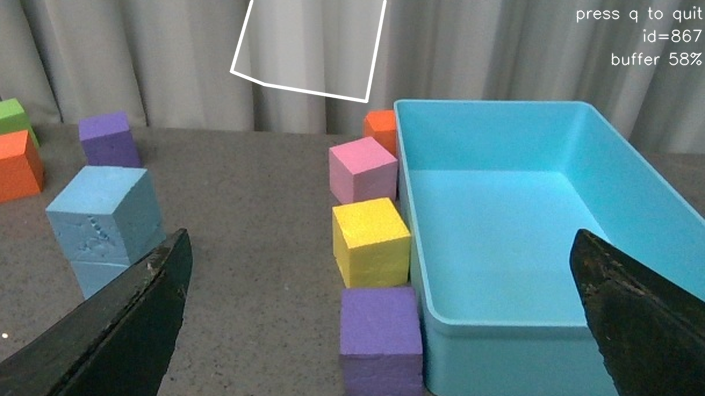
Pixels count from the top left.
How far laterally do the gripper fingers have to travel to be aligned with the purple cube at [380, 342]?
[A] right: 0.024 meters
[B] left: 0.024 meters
[A] right: 0.024 meters
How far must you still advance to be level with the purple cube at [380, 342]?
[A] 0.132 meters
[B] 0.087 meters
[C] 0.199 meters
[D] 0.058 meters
[A] 0.132 meters
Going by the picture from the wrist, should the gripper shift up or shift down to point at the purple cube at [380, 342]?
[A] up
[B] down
[B] down
